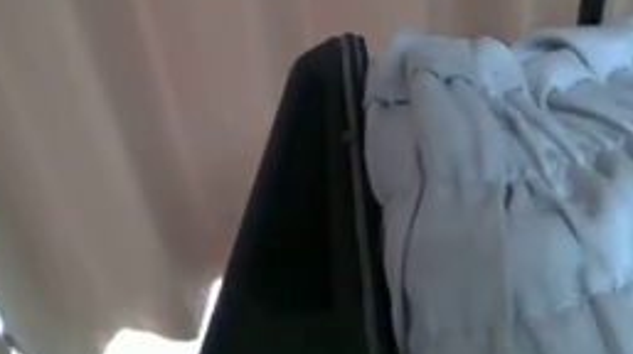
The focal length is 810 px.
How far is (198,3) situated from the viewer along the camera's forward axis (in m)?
0.829

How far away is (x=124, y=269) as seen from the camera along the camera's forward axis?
105.3 cm

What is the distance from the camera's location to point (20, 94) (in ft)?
2.728

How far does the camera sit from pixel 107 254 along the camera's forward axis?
1.028 meters

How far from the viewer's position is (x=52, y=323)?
3.509 ft

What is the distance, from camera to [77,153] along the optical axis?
893 millimetres

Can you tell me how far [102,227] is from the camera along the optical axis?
987mm

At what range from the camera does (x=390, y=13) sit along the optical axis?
965 mm
